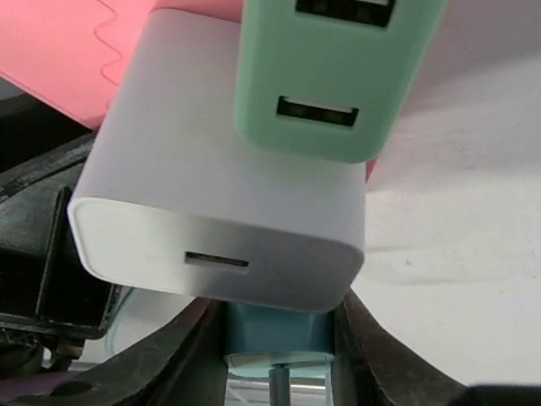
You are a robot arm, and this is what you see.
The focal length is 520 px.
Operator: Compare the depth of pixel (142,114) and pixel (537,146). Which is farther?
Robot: Pixel (537,146).
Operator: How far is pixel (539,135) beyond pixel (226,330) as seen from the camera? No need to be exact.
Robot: 32 millimetres.
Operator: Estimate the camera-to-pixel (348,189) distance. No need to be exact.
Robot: 103 millimetres.
